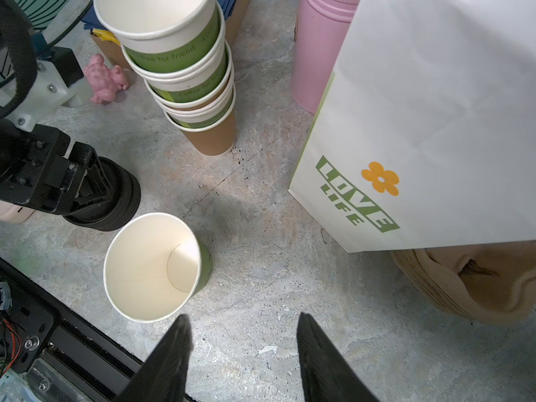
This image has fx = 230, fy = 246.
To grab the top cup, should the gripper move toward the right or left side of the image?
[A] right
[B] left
[B] left
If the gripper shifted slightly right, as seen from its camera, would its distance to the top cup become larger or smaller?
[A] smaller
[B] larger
[B] larger
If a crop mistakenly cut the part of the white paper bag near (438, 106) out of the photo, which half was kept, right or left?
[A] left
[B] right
[A] left
